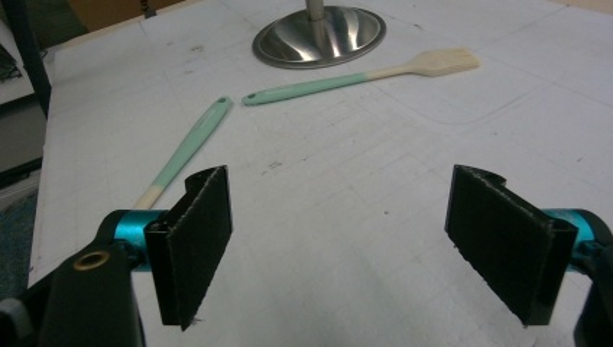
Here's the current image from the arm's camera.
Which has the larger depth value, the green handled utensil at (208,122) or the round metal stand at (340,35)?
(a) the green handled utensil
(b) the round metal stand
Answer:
b
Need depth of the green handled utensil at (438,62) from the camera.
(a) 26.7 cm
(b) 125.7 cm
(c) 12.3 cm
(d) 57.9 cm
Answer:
a
